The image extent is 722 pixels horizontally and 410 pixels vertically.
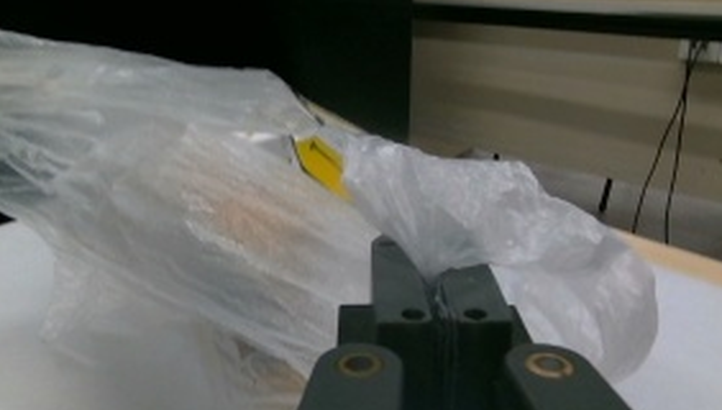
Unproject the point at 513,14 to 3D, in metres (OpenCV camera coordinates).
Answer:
(0.324, -0.404, 1.199)

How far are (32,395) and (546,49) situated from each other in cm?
155.3

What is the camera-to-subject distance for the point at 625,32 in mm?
1043

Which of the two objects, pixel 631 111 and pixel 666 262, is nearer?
pixel 666 262

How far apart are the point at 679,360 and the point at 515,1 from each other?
4.577 feet

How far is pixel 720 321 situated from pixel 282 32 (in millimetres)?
1364

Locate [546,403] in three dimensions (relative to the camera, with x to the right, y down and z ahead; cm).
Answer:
(2.1, 2.2, 6.1)

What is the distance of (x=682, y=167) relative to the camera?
1440mm

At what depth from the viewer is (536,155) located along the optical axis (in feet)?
5.627

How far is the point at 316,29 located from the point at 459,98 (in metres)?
0.561

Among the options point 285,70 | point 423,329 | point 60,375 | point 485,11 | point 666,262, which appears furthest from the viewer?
point 285,70

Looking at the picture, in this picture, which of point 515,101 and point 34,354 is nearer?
point 34,354

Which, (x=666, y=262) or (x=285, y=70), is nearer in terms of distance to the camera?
(x=666, y=262)

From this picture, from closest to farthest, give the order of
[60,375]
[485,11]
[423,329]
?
1. [423,329]
2. [60,375]
3. [485,11]

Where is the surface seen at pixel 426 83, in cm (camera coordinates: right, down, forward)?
(22.2, -41.0, 191.1)

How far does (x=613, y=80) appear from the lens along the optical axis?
1.488 m

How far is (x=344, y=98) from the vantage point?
162.2 cm

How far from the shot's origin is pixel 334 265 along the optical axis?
6.80 inches

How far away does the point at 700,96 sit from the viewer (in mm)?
1353

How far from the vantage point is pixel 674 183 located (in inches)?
57.80

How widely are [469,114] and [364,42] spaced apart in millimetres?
464

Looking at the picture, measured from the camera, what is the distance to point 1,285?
0.480 metres

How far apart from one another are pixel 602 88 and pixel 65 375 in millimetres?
1493
